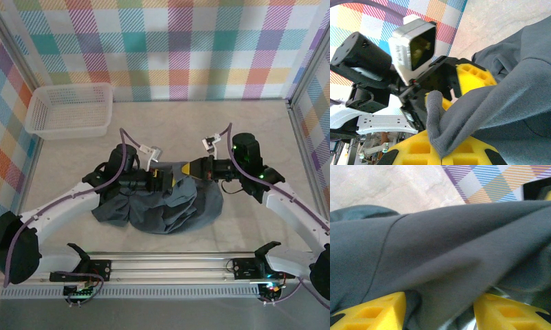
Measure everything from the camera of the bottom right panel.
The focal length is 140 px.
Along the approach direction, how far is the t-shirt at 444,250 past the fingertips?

0.9 centimetres

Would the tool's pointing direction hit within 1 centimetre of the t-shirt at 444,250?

no

